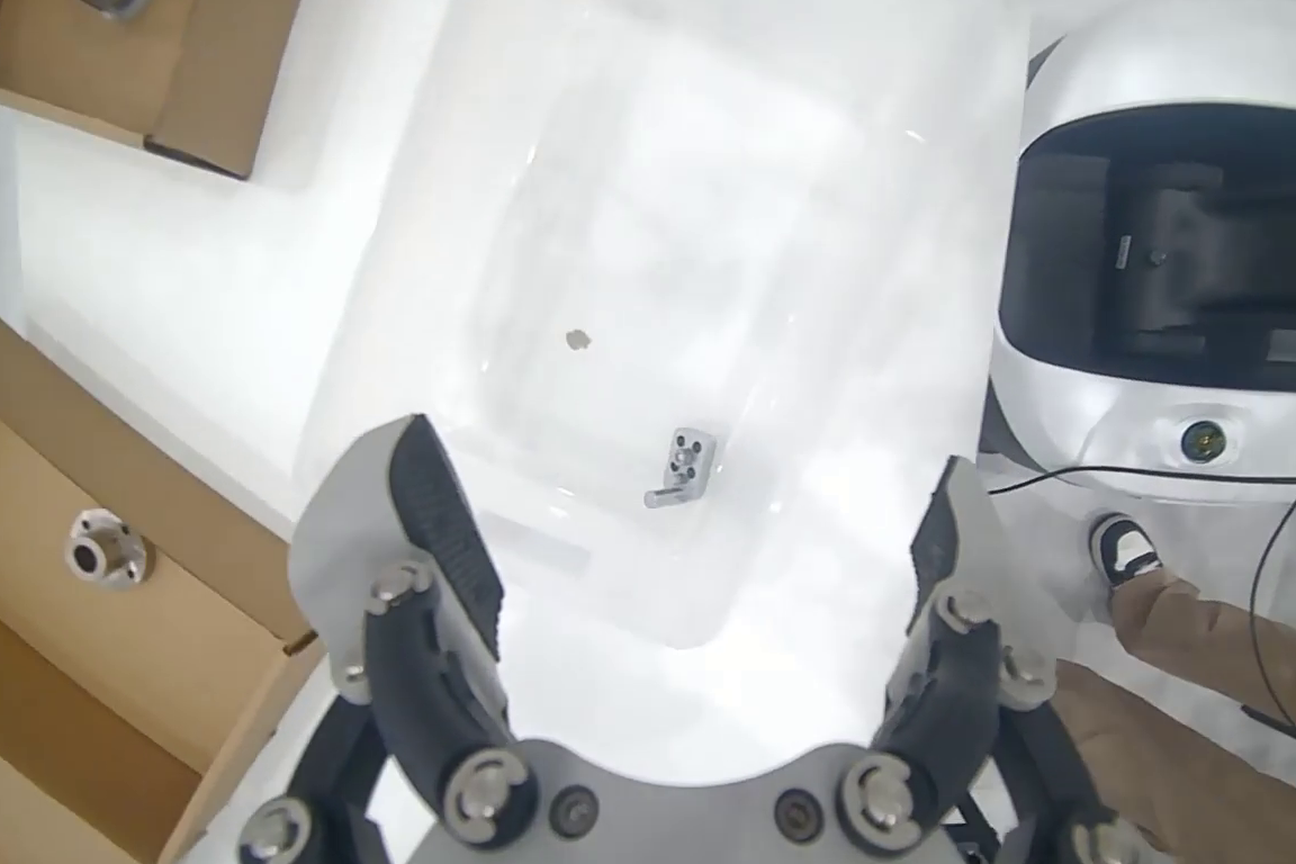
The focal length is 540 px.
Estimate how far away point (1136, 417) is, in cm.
58.1
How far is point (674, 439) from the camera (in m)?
0.315
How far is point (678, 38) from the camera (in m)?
0.281
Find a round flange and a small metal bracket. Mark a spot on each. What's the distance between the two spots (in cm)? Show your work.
Round flange: pixel (105, 551), depth: about 30.4 cm
Small metal bracket: pixel (680, 469), depth: about 31.6 cm
Gap in the image plane: about 35.1 cm
Depth gap = 31.6 - 30.4 = 1.2 cm
Straight-line distance = sqrt(gap in the image plane^2 + depth gap^2) = sqrt(35.1^2 + 1.2^2) = 35.1 cm
